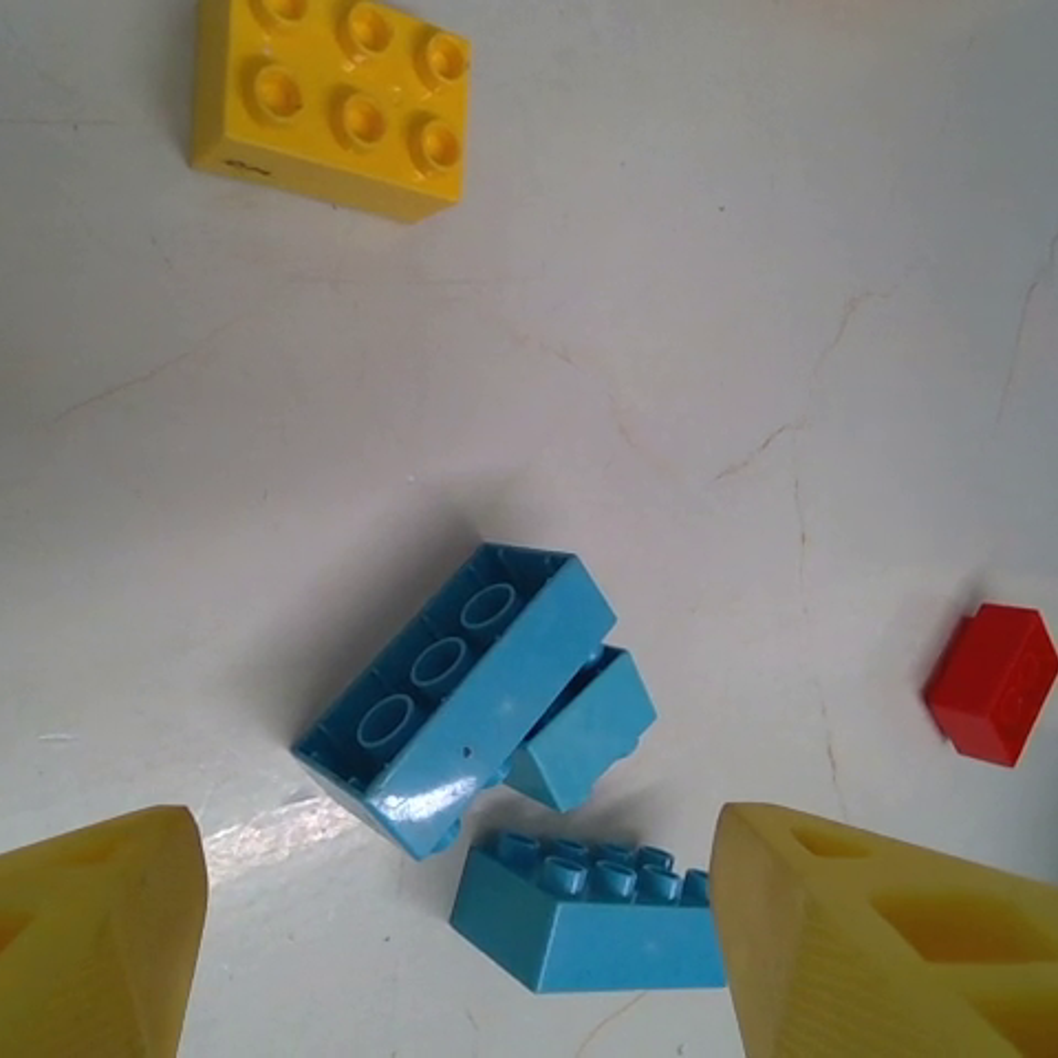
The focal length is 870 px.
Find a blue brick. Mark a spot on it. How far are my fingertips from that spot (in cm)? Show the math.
Where the fingertips would meet: at (456, 850), depth ≈ 9.4 cm
Blue brick: at (600, 717), depth ≈ 18.0 cm
Forward = object depth - fingertip depth = 18.0 - 9.4 = 8.6 cm
Right of the fingertips ≈ 3.1 cm
Down from the fingertips ≈ 0.4 cm
Distance = √(forward² + right² + down²) = √(8.6² + 3.1² + 0.4²) = 9.2 cm
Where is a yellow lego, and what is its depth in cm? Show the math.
Position in the image: (331, 100)
Edge pixels: (196, 100), (464, 115)
Size in the image = √((464 - 196)² + (115 - 100)²) = 268 px
Real size ≈ 5.0 cm
Depth = focal length · real size / size in the image = 870 · 5.0 / 268 = 16.2 cm
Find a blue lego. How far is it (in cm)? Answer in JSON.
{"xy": [576, 915], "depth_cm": 17.9}
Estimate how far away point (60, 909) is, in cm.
6.9
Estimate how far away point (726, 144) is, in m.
0.235
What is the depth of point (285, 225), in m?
0.169
